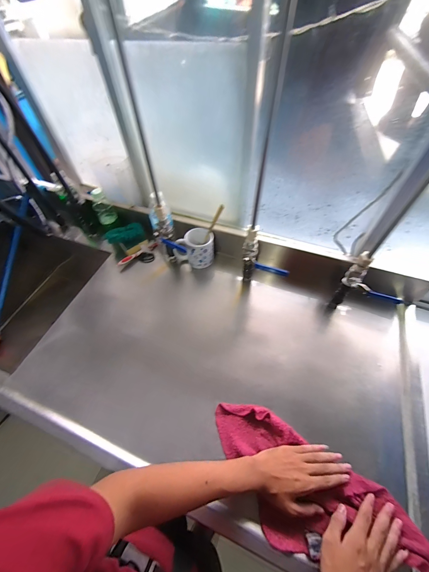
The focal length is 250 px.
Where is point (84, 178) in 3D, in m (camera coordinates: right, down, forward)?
(-0.517, -0.428, 0.944)

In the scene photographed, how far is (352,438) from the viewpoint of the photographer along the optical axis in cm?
52.6

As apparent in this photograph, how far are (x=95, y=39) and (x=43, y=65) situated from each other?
24.6cm

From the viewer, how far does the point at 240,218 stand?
0.78 metres

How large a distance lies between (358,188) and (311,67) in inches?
10.51

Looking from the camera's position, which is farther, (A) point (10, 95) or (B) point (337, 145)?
(A) point (10, 95)

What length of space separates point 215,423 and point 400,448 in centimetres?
36.2

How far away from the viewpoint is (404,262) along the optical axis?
62.6 centimetres

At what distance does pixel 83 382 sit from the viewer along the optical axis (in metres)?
0.59

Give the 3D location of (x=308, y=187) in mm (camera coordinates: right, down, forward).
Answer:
(238, -252, 619)

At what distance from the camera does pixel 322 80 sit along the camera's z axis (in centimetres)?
44.8

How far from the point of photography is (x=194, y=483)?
0.39 meters

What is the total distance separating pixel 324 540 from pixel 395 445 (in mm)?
224

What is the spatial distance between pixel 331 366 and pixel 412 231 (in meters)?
0.36

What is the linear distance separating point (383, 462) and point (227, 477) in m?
0.31

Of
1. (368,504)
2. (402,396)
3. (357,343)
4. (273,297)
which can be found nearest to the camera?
(368,504)

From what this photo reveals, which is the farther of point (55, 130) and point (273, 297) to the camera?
point (55, 130)

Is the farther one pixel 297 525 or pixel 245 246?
pixel 245 246

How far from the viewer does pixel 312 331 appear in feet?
2.11

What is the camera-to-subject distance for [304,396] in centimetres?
57.4

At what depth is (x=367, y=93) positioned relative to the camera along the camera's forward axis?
44.0cm

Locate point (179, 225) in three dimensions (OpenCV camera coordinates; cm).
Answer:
(-11.2, -19.7, 78.5)

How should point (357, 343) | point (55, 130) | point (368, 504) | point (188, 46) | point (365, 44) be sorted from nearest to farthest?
point (365, 44), point (368, 504), point (188, 46), point (357, 343), point (55, 130)
